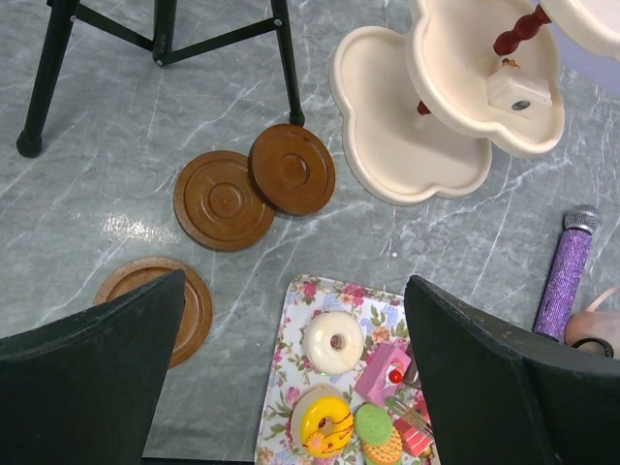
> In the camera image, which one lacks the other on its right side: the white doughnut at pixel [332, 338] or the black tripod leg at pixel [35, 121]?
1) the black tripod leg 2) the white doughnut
2) the white doughnut
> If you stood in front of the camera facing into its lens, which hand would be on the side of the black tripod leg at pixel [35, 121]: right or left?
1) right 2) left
1) right
